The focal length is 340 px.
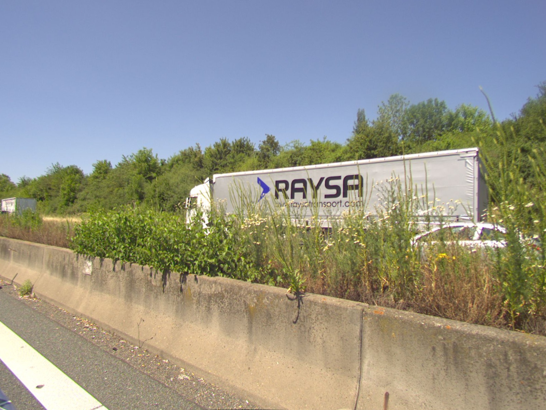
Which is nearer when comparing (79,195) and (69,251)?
(69,251)

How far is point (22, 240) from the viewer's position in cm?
742

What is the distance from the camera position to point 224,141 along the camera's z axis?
41.7 meters

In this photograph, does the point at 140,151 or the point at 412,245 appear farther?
the point at 140,151

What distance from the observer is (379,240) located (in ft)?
9.28

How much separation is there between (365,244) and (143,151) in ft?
181

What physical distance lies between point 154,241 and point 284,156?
2966 centimetres

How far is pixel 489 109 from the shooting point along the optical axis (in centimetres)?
252

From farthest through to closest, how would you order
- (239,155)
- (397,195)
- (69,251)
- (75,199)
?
(75,199) > (239,155) > (69,251) > (397,195)

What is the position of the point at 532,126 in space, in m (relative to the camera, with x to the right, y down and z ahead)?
(17.62, -5.19, 24.74)

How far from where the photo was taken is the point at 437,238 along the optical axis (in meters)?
2.87

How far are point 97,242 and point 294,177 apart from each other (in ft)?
42.4

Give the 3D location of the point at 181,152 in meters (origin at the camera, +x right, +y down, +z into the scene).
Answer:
(-17.28, -9.48, 62.48)

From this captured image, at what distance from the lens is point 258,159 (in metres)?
35.1

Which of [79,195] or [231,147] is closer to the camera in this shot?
[231,147]

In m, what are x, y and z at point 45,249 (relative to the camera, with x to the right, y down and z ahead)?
(-4.05, 0.78, 5.77)

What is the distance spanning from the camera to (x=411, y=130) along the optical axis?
34.8 m

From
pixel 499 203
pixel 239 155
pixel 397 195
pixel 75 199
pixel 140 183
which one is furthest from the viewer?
pixel 75 199

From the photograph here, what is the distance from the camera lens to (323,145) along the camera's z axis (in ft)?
110

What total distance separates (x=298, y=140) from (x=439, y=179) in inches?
1353

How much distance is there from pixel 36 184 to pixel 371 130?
2996 inches

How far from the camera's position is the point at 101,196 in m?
53.8

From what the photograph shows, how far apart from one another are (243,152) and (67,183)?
128 feet
